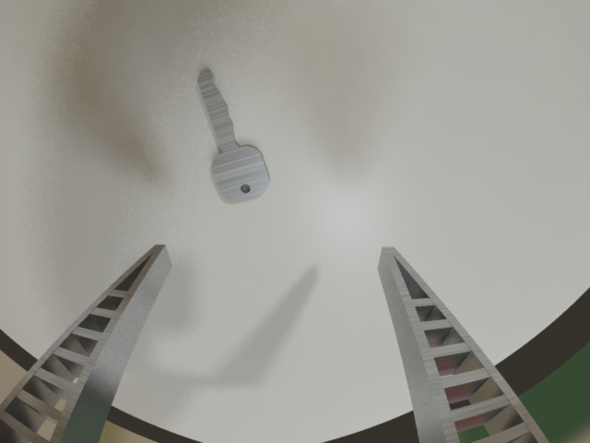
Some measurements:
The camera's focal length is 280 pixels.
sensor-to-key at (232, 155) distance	10.2 centimeters
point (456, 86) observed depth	9.0 centimeters
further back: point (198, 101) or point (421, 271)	point (421, 271)
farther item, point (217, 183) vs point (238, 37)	point (217, 183)
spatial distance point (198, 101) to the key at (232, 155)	2.5 centimeters
